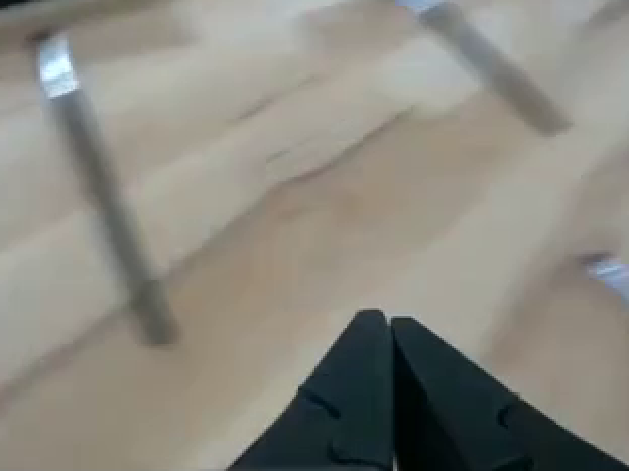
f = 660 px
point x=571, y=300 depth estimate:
0.285 meters
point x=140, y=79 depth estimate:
0.271 meters
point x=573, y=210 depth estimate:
0.323 meters
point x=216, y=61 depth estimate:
0.292 meters
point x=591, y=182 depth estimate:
0.343 meters
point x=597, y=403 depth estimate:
0.256 meters
